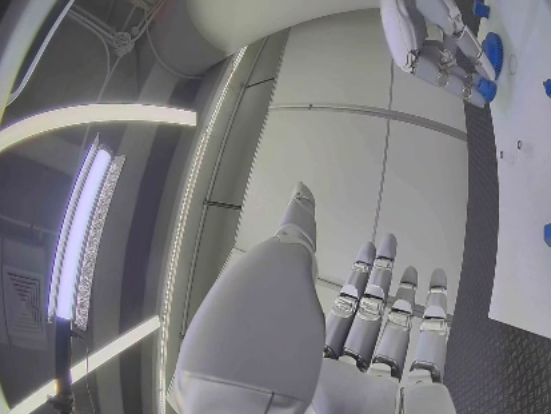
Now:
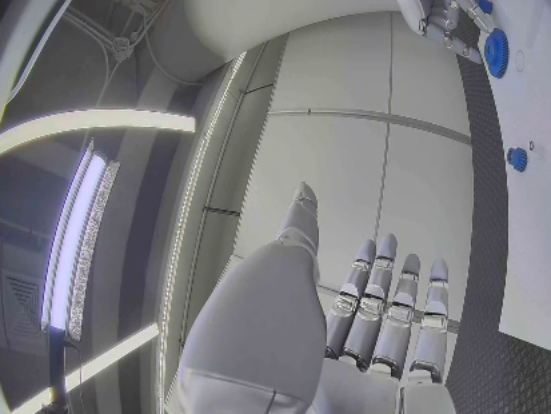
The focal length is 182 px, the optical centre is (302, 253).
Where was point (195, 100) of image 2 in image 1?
[196, 94]
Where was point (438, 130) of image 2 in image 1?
[437, 127]
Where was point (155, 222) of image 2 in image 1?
[156, 216]
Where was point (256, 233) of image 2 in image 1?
[257, 226]
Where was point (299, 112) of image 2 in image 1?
[300, 107]
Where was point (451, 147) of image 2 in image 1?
[450, 144]
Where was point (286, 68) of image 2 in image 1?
[287, 63]
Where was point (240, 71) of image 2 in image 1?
[241, 65]
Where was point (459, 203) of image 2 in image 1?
[457, 200]
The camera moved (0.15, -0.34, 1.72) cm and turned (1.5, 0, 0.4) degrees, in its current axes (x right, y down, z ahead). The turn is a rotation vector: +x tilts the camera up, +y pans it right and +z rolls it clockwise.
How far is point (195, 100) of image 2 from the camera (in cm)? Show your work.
Match in image 1: (196, 94)
Lens distortion: too large to triangulate
Estimated depth ≈ 160.7 cm
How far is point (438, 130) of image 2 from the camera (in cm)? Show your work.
Match in image 1: (437, 127)
Lens distortion: too large to triangulate
Estimated depth ≈ 71.3 cm
